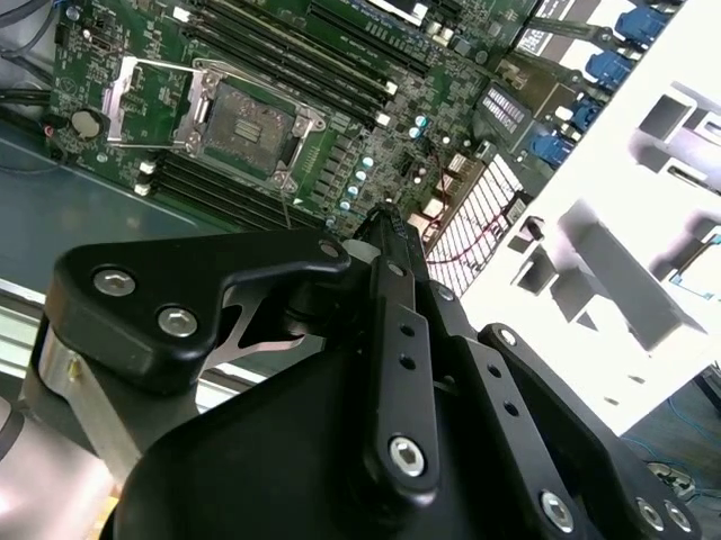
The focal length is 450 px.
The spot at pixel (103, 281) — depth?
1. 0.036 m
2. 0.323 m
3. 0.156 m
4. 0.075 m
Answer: 4
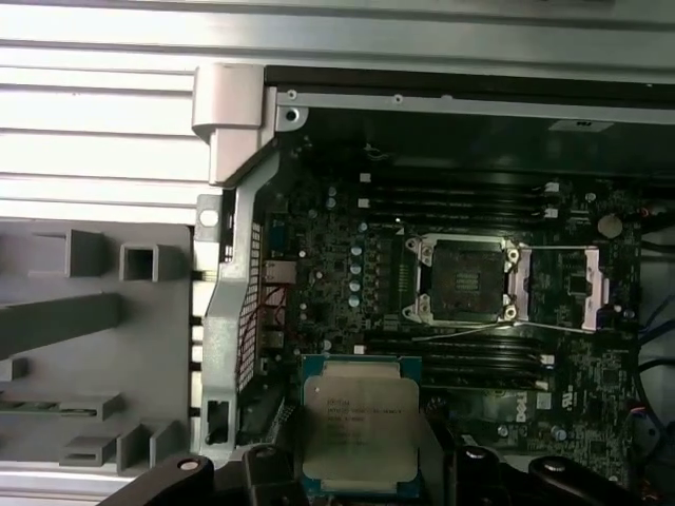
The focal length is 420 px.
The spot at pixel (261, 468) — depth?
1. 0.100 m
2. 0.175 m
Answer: 1
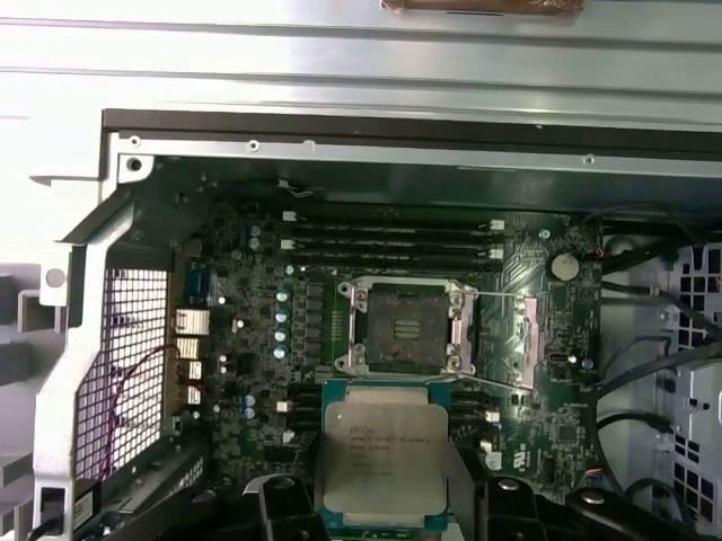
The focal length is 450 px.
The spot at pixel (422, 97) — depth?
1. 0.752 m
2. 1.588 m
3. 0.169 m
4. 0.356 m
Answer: 4
